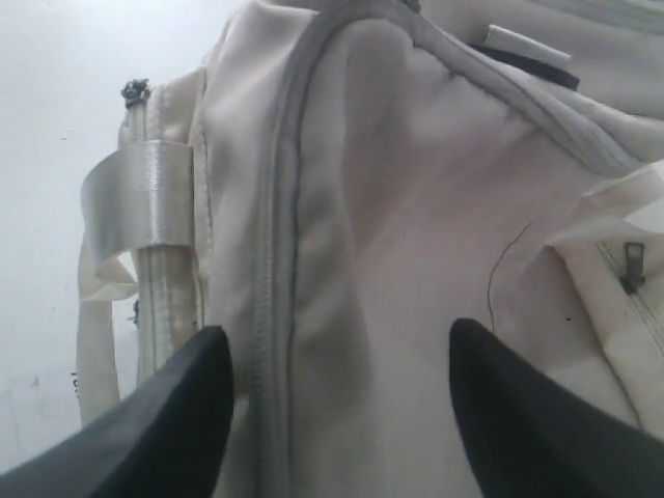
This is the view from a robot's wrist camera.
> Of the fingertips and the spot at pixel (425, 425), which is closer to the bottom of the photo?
the spot at pixel (425, 425)
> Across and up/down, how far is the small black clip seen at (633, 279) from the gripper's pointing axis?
right by 19.4 centimeters and down by 7.2 centimeters
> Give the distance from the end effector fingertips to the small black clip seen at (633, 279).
28.3 centimeters
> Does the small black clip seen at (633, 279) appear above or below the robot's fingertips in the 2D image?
above
